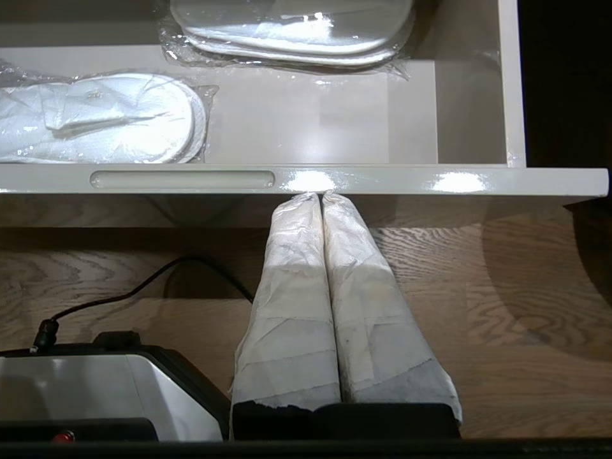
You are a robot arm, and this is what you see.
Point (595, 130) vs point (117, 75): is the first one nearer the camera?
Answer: No.
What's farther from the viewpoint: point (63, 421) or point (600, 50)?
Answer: Point (600, 50).
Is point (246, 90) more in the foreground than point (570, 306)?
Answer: Yes.
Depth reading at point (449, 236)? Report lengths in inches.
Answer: Approximately 34.5 inches.
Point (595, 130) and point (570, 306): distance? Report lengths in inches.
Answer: Approximately 15.2 inches.
